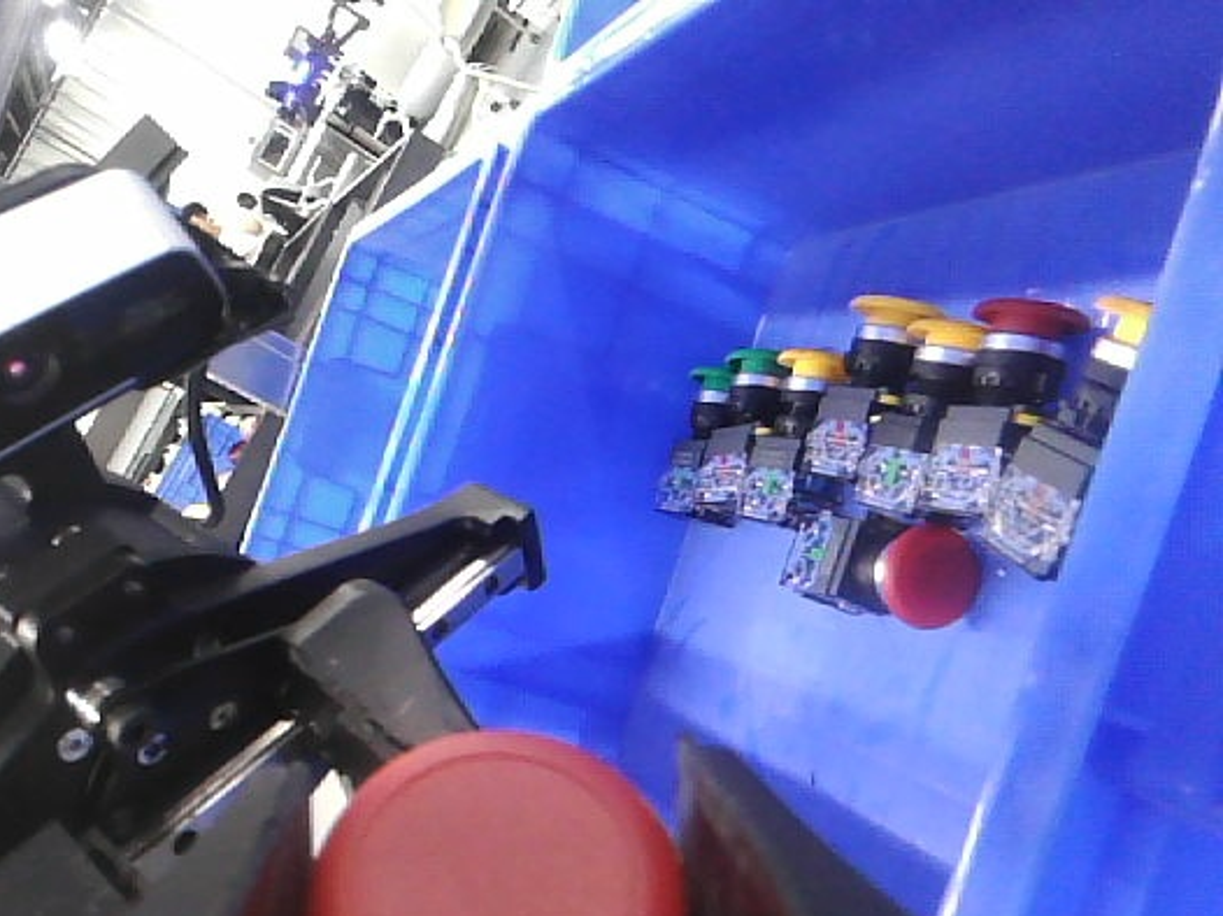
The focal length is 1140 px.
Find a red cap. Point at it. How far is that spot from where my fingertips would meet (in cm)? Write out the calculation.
Where the fingertips would meet: at (501, 845), depth ≈ 11.7 cm
Red cap: at (926, 568), depth ≈ 41.0 cm
Ahead = object depth - fingertip depth = 41.0 - 11.7 = 29.3 cm
Right of the fingertips ≈ 15.9 cm
Down from the fingertips ≈ -1.9 cm
Total distance = √(ahead² + right² + down²) = √(29.3² + 15.9² + (-1.9)²) = 33.4 cm
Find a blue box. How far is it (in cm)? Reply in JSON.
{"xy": [761, 163], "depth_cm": 51.6}
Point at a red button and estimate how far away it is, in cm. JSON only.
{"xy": [1007, 315], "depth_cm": 39.5}
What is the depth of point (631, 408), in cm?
59.7
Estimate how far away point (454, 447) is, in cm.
56.8
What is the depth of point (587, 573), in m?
0.599
